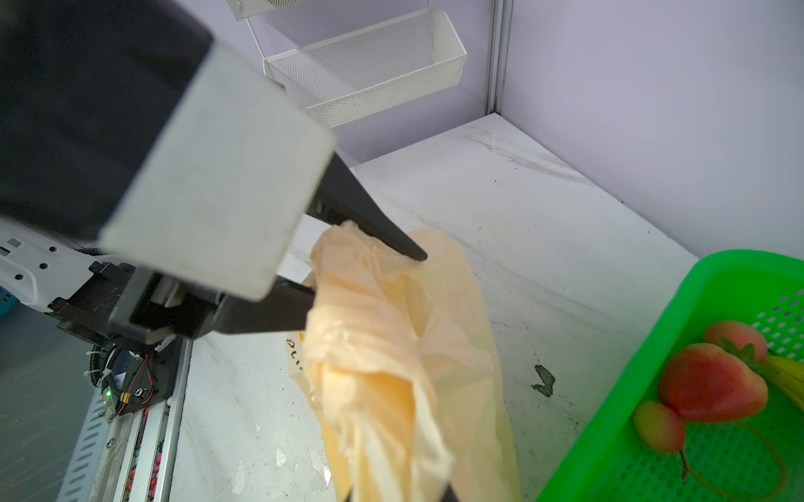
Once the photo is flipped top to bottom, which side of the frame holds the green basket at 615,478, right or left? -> Right
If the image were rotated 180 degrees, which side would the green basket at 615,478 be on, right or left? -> Left
